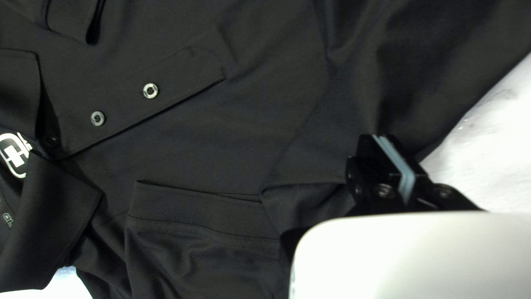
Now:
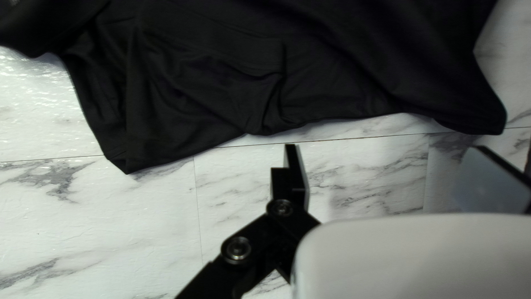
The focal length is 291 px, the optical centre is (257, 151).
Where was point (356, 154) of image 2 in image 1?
out of view
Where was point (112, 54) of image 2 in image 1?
[121, 254]
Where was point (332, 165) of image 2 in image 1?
out of view
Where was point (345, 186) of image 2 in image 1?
out of view
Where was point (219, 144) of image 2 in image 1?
out of view
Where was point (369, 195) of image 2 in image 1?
out of view
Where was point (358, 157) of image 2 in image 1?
out of view
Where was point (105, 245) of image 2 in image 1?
out of view
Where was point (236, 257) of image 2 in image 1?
on the gripper
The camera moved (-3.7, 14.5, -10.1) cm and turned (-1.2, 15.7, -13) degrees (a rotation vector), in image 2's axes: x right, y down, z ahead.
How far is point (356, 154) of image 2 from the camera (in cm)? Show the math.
Match in image 1: out of view, so can't triangulate
Depth by eye ≈ 37.3 cm
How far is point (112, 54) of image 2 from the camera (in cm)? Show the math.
Match in image 1: (121, 254)
Lens distortion: small
Without the rotation = (121, 254) rotated by (1.2, -15.7, 13) degrees = (-17, 218)
Disparity in y = 218 - 54 = 164 px
Pixels from centre = 218 - 151 = 67 px
Depth = (focal length * move down - pixels from centre * move ahead) / disparity = (291 * 14.5 - 67 * (-10.1)) / 164 = (4219.5 - (-676.7)) / 164 = 4896.2 / 164 = 29.9 cm
